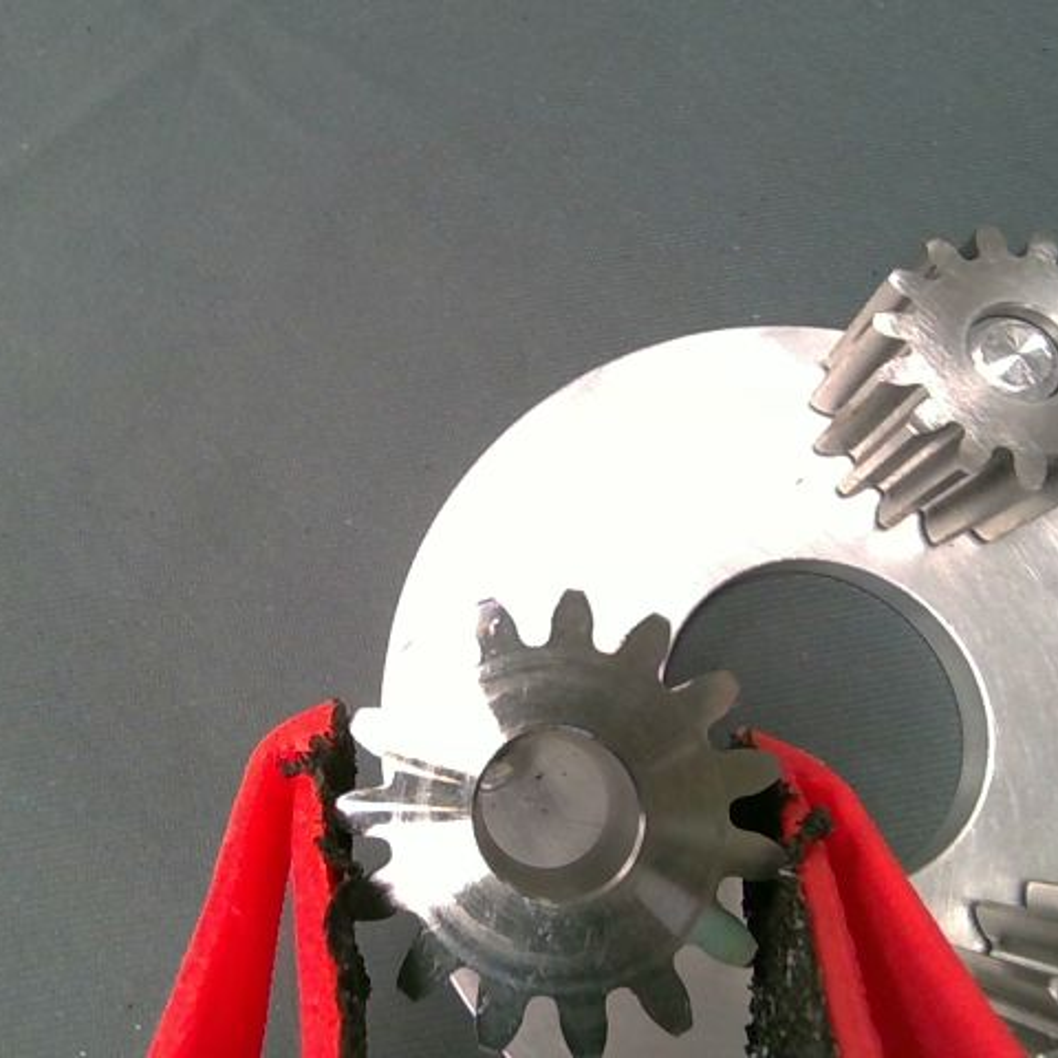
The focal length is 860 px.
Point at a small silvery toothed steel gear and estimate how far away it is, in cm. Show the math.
Location: (984, 391)
Endpoints: (921, 263), (1050, 507)
Apparent size = √((1050 − 921)² + (507 − 263)²) = 276 px
Actual size ≈ 3.9 cm
Distance from the camera = focal length × actual size ÷ apparent size = 860 × 3.9 ÷ 276 = 12.2 cm
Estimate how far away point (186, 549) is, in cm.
14.6
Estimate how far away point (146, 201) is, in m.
0.166
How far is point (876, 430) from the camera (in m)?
0.127
